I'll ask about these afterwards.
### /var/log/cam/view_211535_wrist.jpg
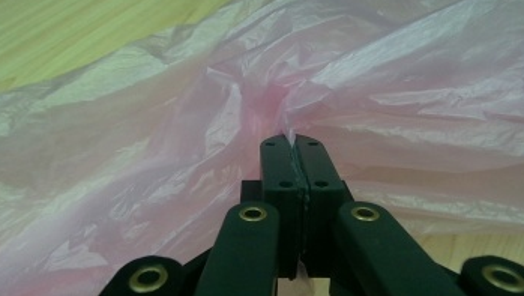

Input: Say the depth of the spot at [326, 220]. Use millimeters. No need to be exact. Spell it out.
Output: eighty-one millimetres
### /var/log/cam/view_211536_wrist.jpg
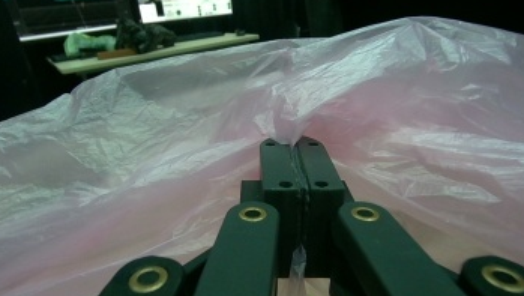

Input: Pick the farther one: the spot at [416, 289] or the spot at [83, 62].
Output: the spot at [83, 62]
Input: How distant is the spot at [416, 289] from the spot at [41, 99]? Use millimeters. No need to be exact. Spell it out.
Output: one thousand six hundred ninety-two millimetres
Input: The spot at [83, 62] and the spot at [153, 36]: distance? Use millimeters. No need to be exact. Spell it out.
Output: three hundred twenty-five millimetres
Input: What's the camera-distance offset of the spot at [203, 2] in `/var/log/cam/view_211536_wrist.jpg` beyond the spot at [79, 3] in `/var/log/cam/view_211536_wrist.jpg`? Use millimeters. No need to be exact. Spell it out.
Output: three hundred eighty millimetres
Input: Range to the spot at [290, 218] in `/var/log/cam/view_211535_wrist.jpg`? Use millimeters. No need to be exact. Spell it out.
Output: eighty-two millimetres
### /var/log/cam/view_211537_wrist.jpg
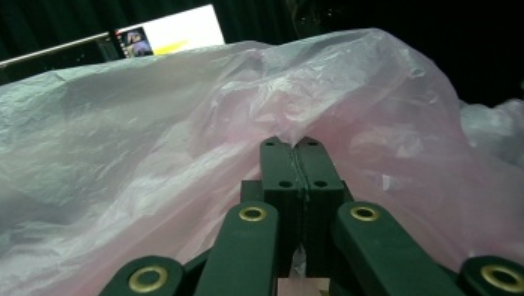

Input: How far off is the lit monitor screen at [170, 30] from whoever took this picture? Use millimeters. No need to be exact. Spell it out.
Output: one thousand eight hundred eighty-four millimetres
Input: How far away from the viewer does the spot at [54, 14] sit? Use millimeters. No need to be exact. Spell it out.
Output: one thousand seven hundred thirty-nine millimetres
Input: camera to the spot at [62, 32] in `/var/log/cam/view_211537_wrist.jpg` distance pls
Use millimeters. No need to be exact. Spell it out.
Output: one thousand seven hundred fifty-eight millimetres
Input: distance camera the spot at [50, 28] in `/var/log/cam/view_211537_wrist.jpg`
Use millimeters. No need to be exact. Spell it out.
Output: one thousand seven hundred thirty millimetres
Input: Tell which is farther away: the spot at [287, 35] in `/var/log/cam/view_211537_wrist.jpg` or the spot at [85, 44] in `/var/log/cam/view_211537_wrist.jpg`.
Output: the spot at [287, 35] in `/var/log/cam/view_211537_wrist.jpg`
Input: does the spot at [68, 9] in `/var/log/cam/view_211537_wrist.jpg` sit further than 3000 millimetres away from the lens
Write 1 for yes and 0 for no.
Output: 0
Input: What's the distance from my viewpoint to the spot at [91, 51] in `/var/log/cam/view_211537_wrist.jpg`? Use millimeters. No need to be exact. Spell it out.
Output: one thousand six hundred ninety millimetres
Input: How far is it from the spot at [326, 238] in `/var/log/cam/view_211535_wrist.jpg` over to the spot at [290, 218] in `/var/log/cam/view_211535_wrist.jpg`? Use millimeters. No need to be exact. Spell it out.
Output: ten millimetres
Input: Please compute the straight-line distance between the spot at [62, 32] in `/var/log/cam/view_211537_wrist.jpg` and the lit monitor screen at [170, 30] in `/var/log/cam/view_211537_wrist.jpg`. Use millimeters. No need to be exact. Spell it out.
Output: five hundred sixty-seven millimetres
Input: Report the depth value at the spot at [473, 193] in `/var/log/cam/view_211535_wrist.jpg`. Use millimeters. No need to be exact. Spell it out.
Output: one hundred twenty-three millimetres
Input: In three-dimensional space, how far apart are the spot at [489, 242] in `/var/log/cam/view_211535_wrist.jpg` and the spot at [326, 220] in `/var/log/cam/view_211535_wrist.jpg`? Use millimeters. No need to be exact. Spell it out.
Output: eighty millimetres
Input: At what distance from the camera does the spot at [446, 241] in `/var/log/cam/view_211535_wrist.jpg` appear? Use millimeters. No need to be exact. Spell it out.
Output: one hundred twenty-one millimetres
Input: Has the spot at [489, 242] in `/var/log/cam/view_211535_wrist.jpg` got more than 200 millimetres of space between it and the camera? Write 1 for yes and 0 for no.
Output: 0
